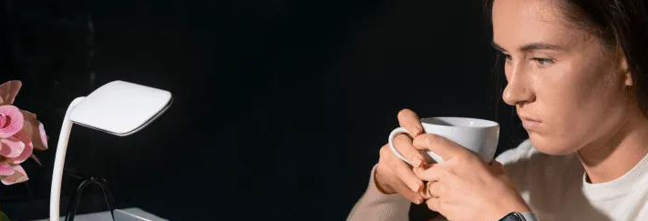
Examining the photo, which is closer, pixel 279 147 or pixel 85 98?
pixel 85 98

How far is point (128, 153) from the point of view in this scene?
9.49 feet

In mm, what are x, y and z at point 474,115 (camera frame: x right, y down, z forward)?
(415, 13, 3233)

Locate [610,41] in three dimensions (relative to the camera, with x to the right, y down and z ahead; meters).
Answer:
(0.37, -0.09, 1.53)

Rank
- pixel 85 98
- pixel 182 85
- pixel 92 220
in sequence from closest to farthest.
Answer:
pixel 85 98 → pixel 92 220 → pixel 182 85

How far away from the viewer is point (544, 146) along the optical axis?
1571mm

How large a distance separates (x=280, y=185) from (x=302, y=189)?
64mm

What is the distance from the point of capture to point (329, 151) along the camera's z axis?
310 centimetres

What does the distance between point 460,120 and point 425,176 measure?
10 cm

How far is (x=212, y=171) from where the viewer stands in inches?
118

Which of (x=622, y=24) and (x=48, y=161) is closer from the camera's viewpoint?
(x=622, y=24)

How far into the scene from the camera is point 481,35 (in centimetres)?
318

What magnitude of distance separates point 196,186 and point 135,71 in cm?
35

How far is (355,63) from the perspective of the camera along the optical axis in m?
3.08

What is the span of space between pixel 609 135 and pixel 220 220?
1.57 m

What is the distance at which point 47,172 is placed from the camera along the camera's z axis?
3.06 metres

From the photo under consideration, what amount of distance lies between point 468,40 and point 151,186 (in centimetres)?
95

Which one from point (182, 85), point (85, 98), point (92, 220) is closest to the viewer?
point (85, 98)

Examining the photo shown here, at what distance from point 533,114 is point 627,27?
16 centimetres

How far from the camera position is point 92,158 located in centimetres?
289

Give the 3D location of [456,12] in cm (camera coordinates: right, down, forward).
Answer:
(35, -26, 314)

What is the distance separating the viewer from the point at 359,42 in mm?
3073

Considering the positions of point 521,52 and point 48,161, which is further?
point 48,161
